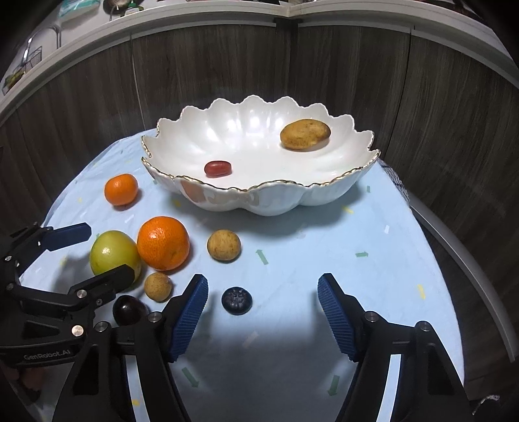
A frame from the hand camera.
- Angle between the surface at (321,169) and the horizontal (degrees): 16
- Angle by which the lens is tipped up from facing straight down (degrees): 47
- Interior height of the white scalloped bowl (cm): 6.3
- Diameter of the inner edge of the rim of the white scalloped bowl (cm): 27.5
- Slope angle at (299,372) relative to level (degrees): 0
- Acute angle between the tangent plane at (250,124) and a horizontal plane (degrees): 45
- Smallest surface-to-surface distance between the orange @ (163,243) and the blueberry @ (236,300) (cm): 4.2
